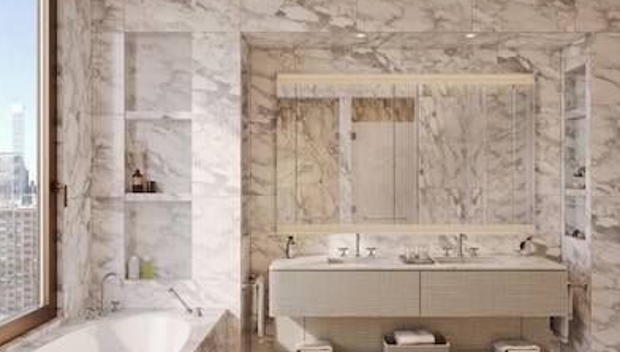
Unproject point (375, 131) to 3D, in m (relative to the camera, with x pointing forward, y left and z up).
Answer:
(4.56, -0.46, 0.31)

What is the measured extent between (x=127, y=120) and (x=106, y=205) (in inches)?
22.7

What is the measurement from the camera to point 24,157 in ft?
11.5

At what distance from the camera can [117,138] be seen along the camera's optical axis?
4233 millimetres

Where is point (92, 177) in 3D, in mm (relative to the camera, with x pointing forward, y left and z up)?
(4237, 1378, -9)

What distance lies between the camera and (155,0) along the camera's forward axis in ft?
13.7

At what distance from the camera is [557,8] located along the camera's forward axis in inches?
162

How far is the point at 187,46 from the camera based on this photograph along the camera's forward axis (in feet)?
14.4

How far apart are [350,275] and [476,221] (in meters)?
1.05

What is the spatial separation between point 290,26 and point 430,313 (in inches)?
79.0

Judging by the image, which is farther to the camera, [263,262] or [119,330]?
[263,262]

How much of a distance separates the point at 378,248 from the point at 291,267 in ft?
2.46

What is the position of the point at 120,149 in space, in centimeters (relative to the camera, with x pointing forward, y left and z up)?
(424, 120, 17)

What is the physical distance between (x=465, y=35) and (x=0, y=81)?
8.87 feet

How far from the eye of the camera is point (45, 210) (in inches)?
147

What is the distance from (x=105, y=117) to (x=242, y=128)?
871mm

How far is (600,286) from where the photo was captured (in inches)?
161

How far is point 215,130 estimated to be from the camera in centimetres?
417

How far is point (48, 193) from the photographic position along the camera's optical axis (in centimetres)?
376
